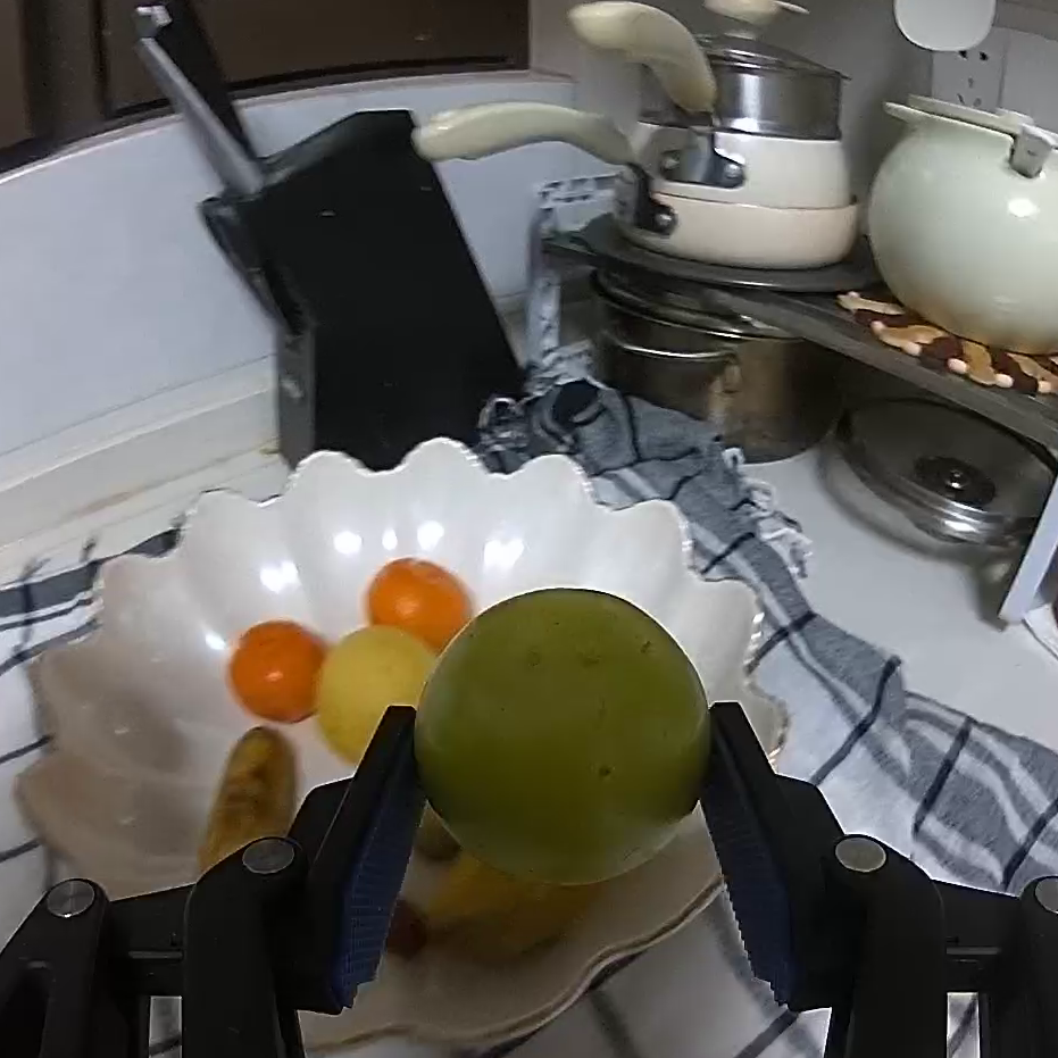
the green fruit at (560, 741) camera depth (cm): 9.4
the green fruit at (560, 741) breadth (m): 0.044
